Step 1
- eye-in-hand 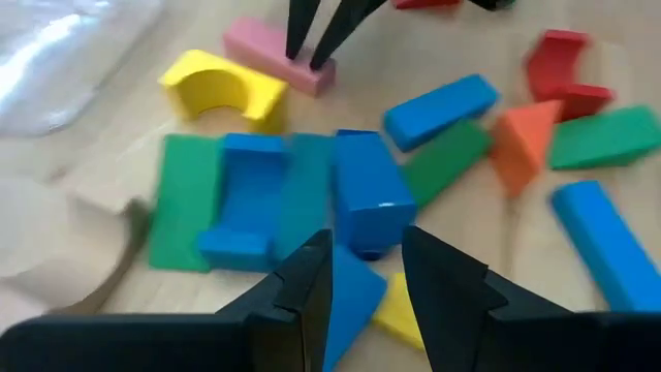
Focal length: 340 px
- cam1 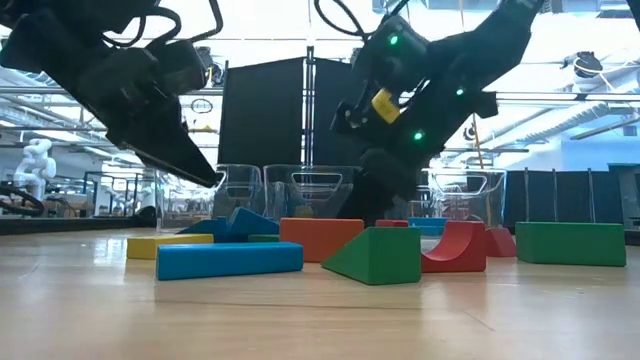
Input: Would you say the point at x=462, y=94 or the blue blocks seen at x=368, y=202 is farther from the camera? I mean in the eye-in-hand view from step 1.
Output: the point at x=462, y=94
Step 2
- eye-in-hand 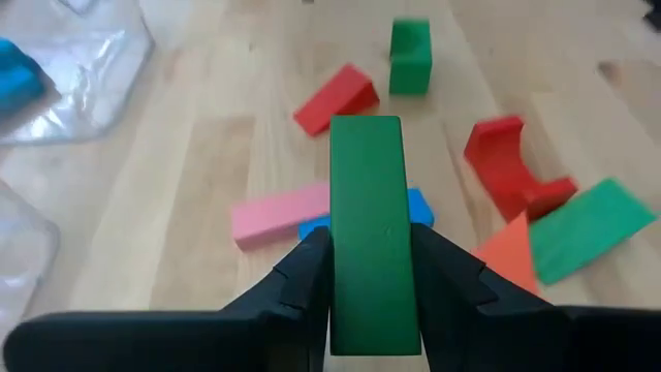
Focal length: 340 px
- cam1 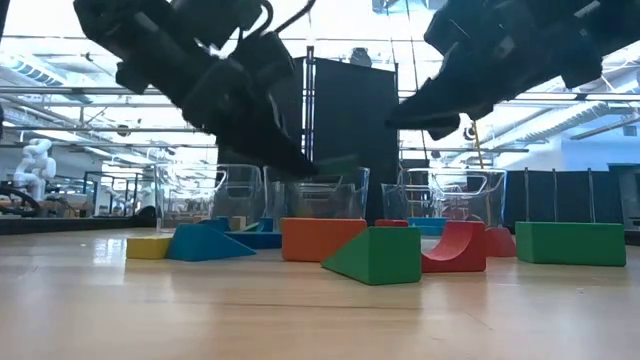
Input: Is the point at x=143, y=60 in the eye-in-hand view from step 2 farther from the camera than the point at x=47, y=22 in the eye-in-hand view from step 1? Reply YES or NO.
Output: YES
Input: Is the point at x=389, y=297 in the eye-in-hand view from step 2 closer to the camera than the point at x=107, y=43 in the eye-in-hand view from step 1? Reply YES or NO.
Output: YES
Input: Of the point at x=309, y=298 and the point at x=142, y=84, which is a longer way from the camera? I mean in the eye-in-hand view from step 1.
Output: the point at x=142, y=84
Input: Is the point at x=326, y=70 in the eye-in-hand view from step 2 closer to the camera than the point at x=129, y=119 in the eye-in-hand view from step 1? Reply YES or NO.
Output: NO
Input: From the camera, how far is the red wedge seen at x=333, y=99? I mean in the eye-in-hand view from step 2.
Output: 24.5 centimetres
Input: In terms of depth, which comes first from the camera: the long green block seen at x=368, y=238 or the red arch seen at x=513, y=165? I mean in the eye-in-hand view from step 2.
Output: the long green block
